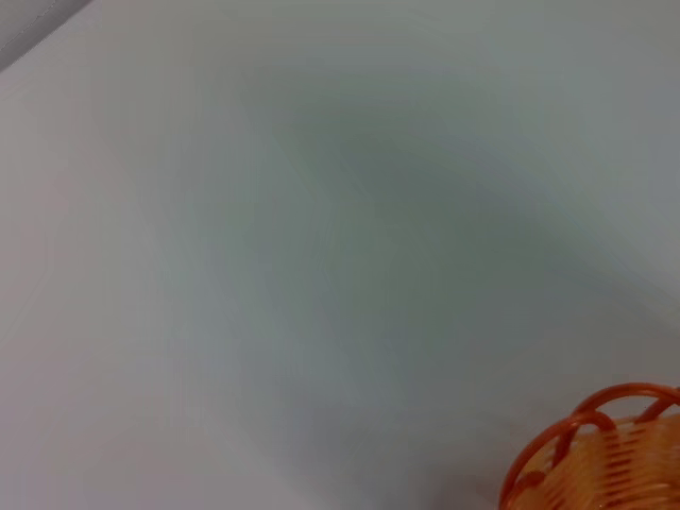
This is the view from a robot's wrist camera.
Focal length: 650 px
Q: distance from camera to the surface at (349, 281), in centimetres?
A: 24.4 cm
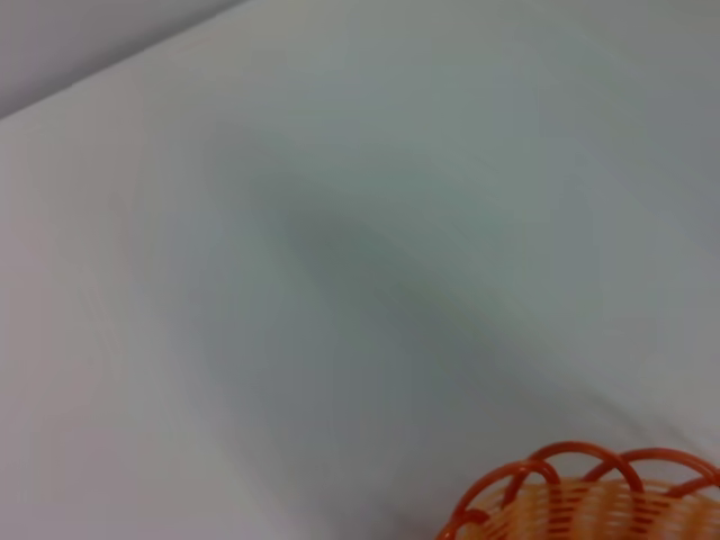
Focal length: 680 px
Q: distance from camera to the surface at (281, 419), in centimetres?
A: 25.3 cm
